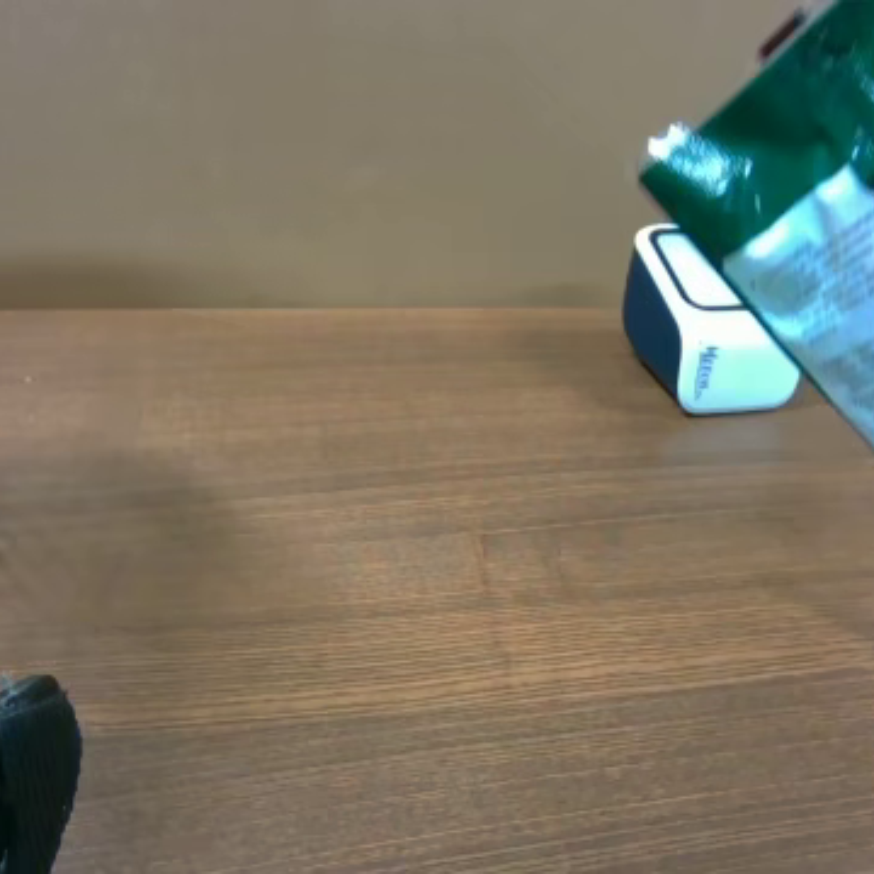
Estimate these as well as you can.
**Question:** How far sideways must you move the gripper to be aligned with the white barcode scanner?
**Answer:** 13.2 cm to the right.

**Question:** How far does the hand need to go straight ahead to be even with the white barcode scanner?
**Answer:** 38.0 cm.

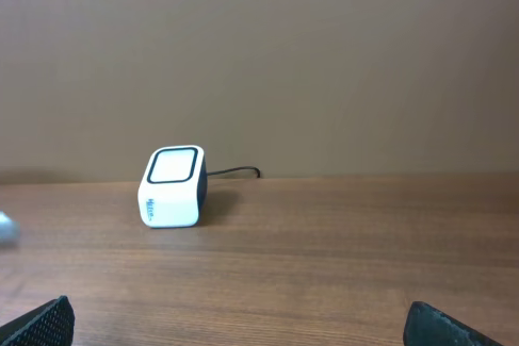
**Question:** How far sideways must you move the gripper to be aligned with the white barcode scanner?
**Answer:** 9.8 cm to the left.

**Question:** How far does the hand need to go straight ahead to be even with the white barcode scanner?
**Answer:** 37.7 cm.

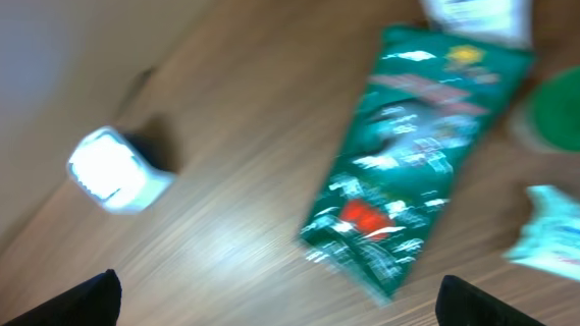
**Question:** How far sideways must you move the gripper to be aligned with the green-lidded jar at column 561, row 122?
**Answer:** 22.3 cm to the right.

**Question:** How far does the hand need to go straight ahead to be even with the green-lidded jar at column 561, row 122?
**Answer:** 18.1 cm.

